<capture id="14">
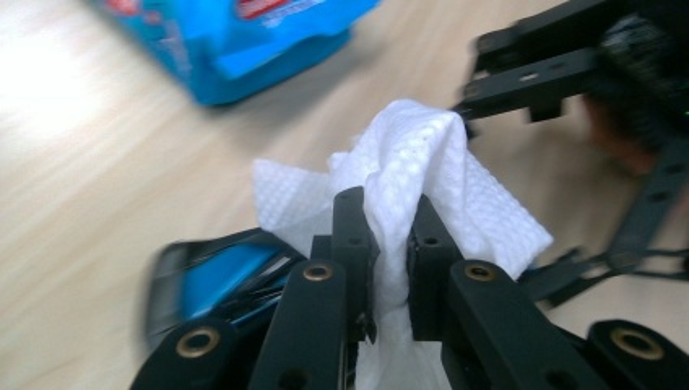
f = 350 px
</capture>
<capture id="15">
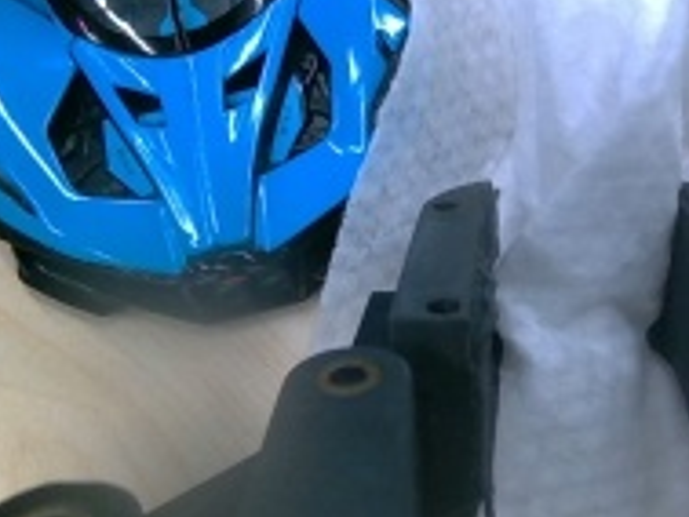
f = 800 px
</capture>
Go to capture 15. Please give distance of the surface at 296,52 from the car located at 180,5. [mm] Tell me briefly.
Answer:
Straight line: 18 mm.
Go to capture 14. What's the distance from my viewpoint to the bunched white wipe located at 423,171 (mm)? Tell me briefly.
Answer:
Around 95 mm.
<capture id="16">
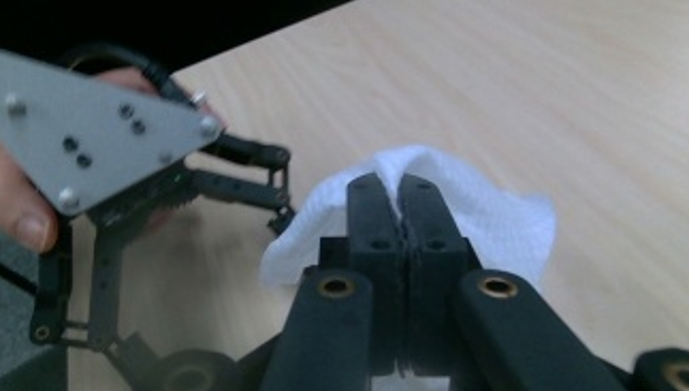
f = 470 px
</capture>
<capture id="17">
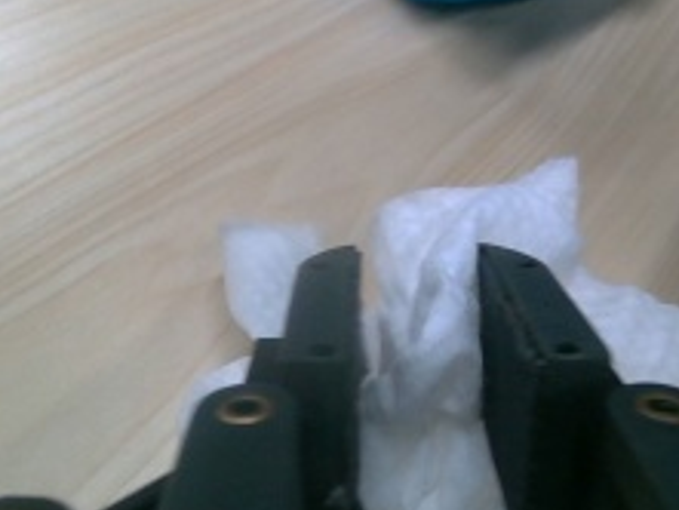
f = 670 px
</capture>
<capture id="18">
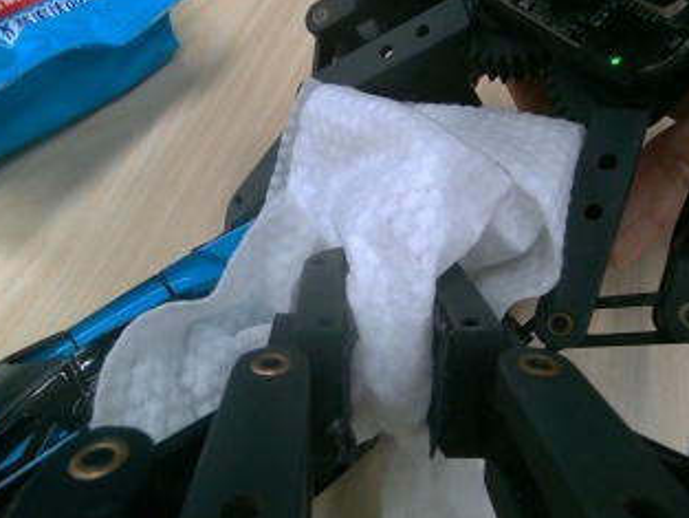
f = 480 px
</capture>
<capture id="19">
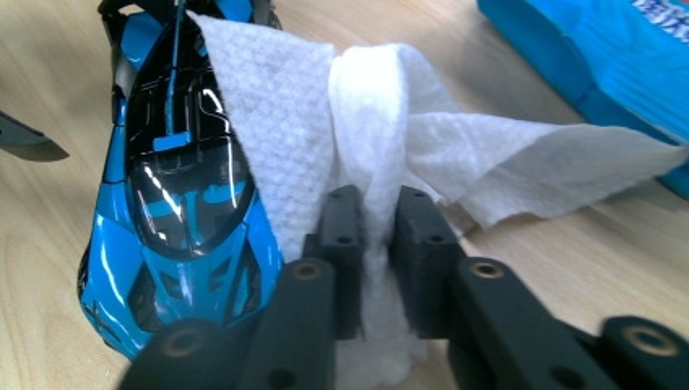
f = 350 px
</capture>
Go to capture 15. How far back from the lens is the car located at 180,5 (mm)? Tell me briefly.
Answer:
Looks like 116 mm.
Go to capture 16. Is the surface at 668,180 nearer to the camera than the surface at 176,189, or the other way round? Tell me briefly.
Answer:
The surface at 176,189, I think.
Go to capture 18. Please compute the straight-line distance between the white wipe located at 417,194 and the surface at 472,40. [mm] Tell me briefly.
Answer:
Looks like 54 mm.
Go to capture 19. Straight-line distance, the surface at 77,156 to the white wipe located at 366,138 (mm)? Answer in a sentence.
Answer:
That's roughly 135 mm.
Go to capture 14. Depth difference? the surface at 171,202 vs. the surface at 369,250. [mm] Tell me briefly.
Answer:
Something like 82 mm.
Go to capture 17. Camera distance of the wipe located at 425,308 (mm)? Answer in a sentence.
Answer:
That's 97 mm.
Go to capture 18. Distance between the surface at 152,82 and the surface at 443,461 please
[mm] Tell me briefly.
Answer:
About 183 mm, straight-line.
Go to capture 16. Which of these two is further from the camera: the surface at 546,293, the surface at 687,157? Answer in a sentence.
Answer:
I'd go with the surface at 687,157.
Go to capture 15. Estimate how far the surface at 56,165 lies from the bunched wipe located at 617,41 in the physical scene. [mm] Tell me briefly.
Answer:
roughly 75 mm
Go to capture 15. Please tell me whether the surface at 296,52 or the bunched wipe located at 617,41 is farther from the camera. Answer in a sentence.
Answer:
The surface at 296,52 is further away.
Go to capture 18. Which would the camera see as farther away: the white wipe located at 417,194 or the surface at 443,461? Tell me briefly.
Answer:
The surface at 443,461.
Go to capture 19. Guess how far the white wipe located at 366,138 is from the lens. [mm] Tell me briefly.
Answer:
Looks like 89 mm.
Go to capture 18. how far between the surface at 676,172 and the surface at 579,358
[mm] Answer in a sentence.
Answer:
It comes to 63 mm.
